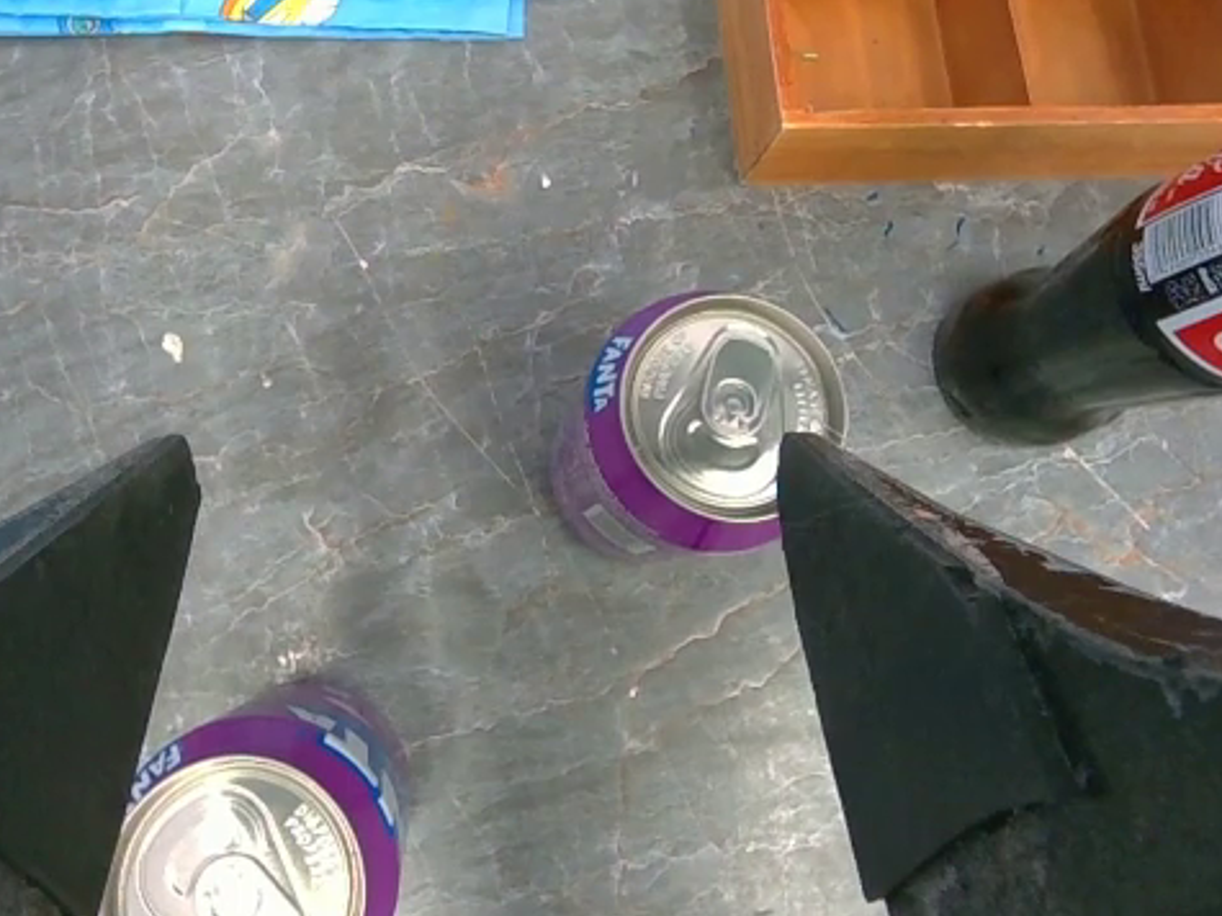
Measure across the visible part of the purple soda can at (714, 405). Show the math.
Real size: about 6.4 cm
Opposite edges: (657, 546), (758, 298)
Size in pixels = sqrt((758 - 657)^2 + (546 - 298)^2) = 268 px
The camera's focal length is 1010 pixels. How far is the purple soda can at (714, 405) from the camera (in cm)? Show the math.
Distance = focal length * real size / size in pixels = 1010 * 6.4 / 268 = 24.1 cm
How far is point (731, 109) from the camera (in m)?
0.38
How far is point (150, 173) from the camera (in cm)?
36.0
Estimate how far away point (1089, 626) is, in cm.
8.0
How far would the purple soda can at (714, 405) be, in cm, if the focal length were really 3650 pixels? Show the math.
Distance = focal length * real size / size in pixels = 3650 * 6.4 / 268 = 87.2 cm
